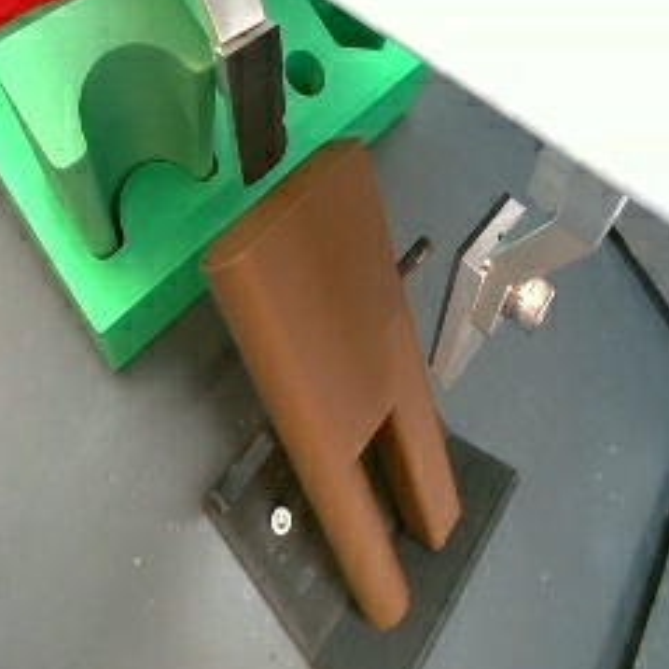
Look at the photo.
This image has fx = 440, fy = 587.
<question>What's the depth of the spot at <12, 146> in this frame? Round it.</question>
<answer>0.17 metres</answer>
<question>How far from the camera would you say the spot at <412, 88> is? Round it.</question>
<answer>0.27 metres</answer>
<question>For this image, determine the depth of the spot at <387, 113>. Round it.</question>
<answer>0.26 metres</answer>
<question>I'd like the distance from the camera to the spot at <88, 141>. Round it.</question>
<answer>0.14 metres</answer>
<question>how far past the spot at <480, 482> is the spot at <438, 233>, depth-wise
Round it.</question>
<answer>0.06 metres</answer>
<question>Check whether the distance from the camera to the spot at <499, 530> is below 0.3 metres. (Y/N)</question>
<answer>Y</answer>
